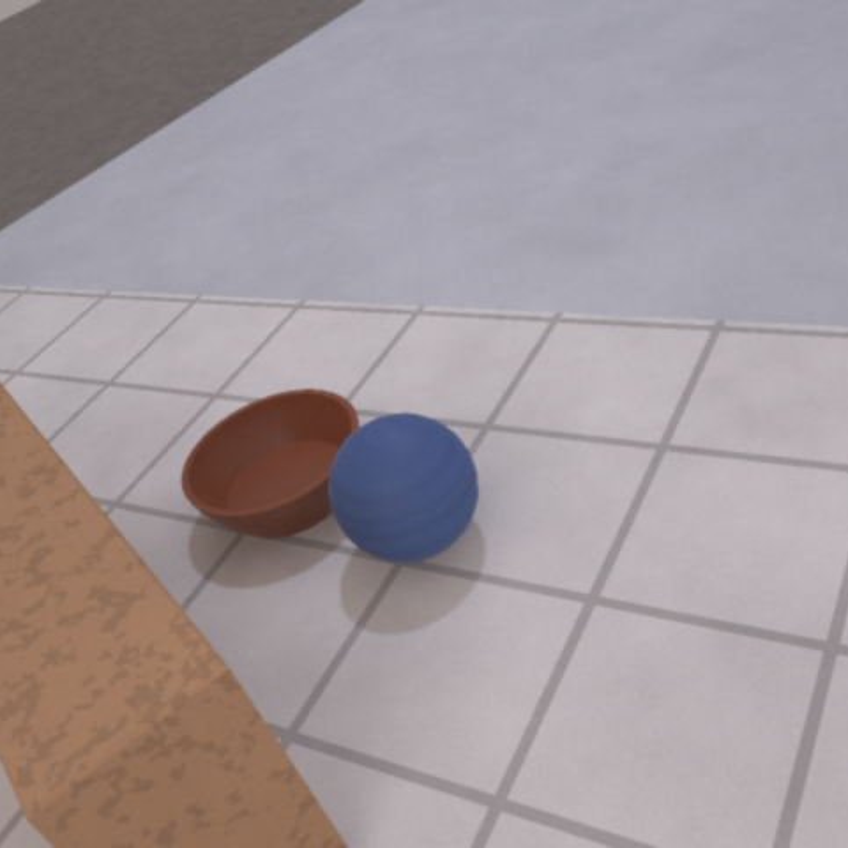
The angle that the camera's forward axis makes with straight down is 54 deg.
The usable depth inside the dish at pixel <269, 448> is 0.014 m.
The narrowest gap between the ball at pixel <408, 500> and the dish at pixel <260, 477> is 0.006 m.
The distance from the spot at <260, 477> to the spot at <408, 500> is 0.082 m.
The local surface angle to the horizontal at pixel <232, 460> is 62 deg.
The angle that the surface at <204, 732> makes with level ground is 90 deg.
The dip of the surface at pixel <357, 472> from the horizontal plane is 36 deg.
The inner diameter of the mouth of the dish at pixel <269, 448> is 0.051 m.
